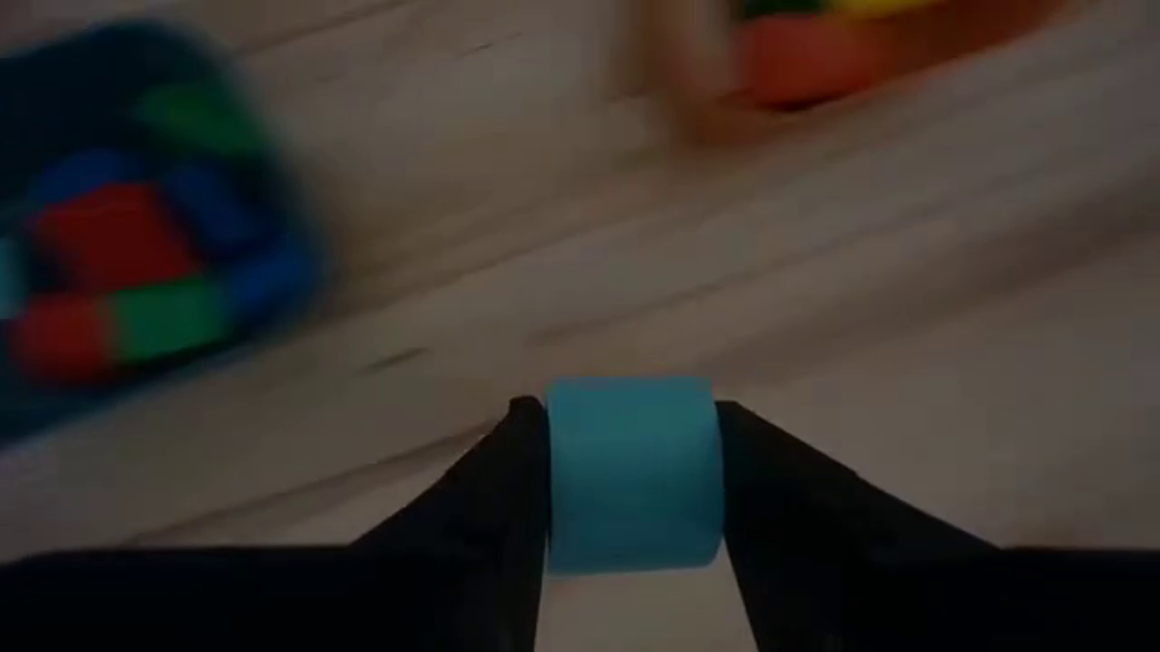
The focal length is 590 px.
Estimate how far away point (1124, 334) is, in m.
0.281
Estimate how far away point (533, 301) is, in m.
0.248
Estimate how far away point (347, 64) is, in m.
0.240
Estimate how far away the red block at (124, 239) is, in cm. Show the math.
Real size ≈ 3.9 cm
Edges: (62, 264), (171, 221)
Size in pixels = √((171 − 62)² + (264 − 221)²) = 117 px
Distance from the camera = focal length × real size / size in pixels = 590 × 3.9 / 117 = 19.7 cm
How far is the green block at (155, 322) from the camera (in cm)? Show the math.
Real size ≈ 3.7 cm
Edges: (114, 329), (223, 311)
Size in pixels = √((223 − 114)² + (329 − 311)²) = 110 px
Distance from the camera = focal length × real size / size in pixels = 590 × 3.7 / 110 = 19.8 cm
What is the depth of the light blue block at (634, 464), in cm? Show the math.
Real size ≈ 3.1 cm
Edges: (634, 378), (636, 568)
Size in pixels = √((636 − 634)² + (568 − 378)²) = 190 px
Distance from the camera = focal length × real size / size in pixels = 590 × 3.1 / 190 = 9.6 cm
